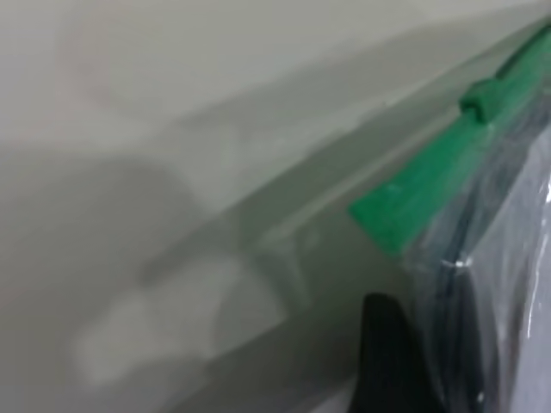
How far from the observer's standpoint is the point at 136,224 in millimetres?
110

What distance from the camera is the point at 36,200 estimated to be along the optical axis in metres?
0.099

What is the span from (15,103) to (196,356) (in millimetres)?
64

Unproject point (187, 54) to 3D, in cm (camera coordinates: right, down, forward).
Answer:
(-2.1, -3.5, 11.9)

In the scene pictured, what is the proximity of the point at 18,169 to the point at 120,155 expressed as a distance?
19mm

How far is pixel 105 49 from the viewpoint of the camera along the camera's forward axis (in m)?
0.112

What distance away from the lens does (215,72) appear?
4.89 inches

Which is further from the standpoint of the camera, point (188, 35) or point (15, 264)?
point (188, 35)

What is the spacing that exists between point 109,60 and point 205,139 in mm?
26

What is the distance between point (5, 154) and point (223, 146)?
0.045 meters

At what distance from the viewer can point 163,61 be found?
115 millimetres

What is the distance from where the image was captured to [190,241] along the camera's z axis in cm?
11.9

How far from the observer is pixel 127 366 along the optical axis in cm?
11.0

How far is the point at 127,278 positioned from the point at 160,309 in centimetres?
1.0

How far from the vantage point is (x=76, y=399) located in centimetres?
10.4

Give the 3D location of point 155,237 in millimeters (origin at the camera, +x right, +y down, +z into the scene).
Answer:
(-27, 5, 113)

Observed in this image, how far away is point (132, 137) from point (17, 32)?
1.10 inches

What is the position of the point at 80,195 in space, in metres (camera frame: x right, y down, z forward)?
(-0.039, -0.003, 0.104)

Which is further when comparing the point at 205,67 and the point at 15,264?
the point at 205,67

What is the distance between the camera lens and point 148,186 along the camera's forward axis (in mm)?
112
